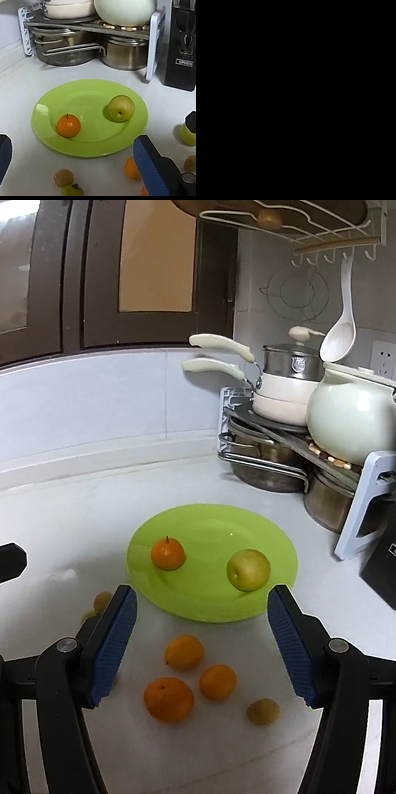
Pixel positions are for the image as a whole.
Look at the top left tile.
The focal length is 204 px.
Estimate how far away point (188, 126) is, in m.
0.14
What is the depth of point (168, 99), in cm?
42.3
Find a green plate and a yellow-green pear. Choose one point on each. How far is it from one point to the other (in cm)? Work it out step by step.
Green plate: at (91, 148), depth ≈ 31.2 cm
Yellow-green pear: at (121, 108), depth ≈ 34.9 cm
Gap across the image ≈ 8.1 cm
Depth gap = 34.9 − 31.2 = 3.7 cm
Straight-line distance = √(gap across the image² + depth gap²) = √(8.1² + 3.7²) = 8.9 cm
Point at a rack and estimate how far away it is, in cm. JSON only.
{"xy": [154, 45], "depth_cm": 41.1}
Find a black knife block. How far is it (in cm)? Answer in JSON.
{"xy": [186, 58], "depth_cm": 41.3}
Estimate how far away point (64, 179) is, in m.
0.26
